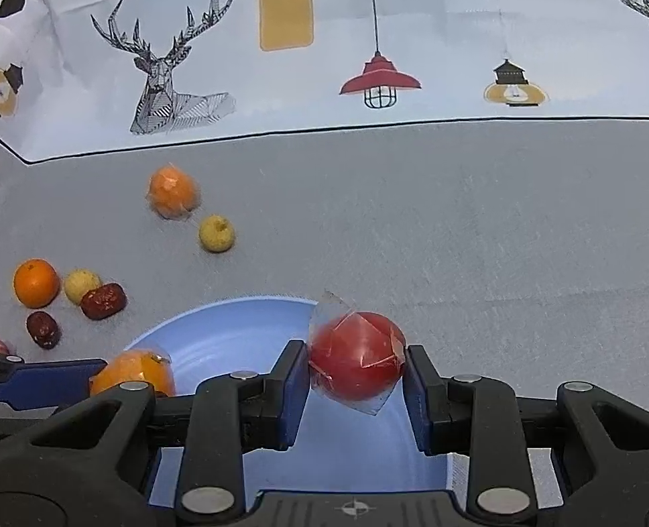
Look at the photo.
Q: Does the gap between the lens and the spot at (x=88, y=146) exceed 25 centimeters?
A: yes
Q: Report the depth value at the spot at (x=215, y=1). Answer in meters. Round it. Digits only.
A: 0.49
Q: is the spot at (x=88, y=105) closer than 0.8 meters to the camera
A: yes
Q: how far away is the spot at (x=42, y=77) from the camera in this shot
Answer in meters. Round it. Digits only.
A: 0.52
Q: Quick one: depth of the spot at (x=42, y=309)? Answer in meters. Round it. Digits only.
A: 0.33
